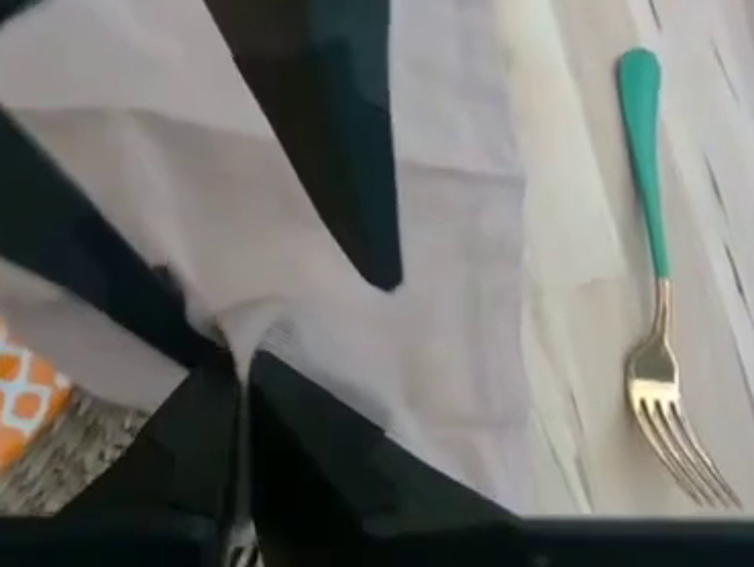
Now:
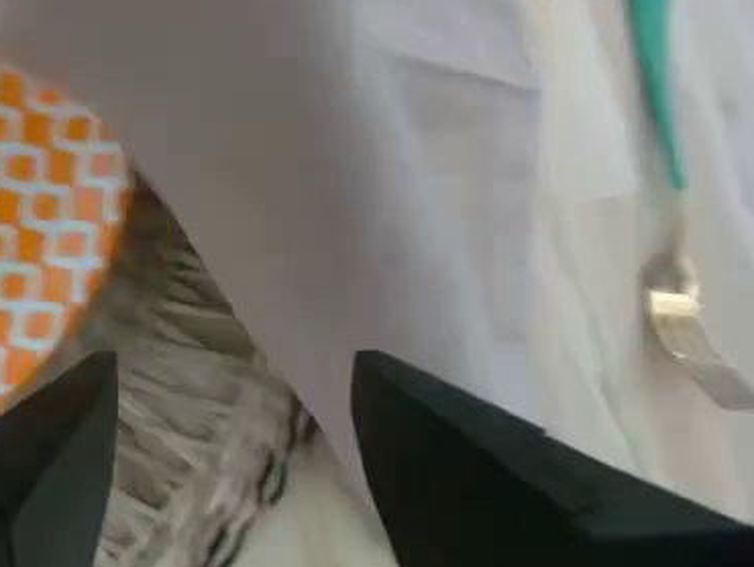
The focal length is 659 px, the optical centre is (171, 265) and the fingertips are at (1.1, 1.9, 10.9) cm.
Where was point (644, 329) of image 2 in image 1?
[624, 415]
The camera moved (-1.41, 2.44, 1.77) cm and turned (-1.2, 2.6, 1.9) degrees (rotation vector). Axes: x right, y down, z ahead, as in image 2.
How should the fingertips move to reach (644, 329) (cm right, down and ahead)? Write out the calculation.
Match in image 1: (624, 415)
Lens distortion: small
Without the rotation = (624, 415) rotated by (1.2, -2.6, -1.9) degrees = (584, 382)
Shift in x = 584 - 644 = -60 px
Pixels from centre = 584 - 171 = 413 px
Depth = (focal length · move right - pixels from centre · move ahead) / shift = (659 · (-1.41) - 413 · 1.77) / (-60) = (-929.19 - 731.01) / (-60) = -1660.2 / (-60) = 27.7 cm
Right of the camera ≈ 20.2 cm
Down from the camera ≈ 2.7 cm
Offset = (right, down, depth) - fingertips = (20.2, 2.7, 27.7) - (1.1, 1.9, 10.9) = (19.1, 0.8, 16.8) cm
Between the fingers? no
